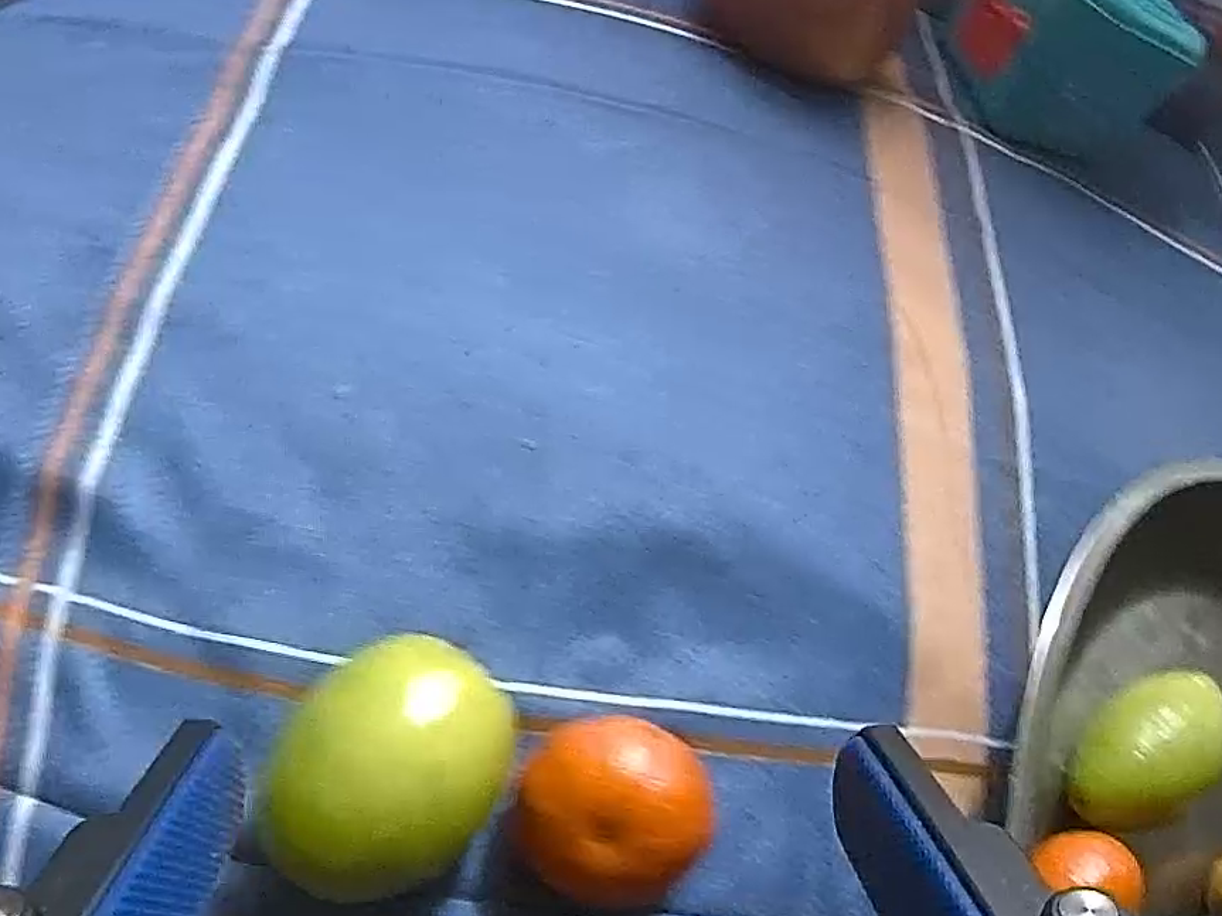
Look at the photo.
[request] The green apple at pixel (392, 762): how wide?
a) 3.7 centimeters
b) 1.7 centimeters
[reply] a) 3.7 centimeters
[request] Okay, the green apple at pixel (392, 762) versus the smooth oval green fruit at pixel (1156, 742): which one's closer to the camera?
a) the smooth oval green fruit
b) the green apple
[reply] b) the green apple
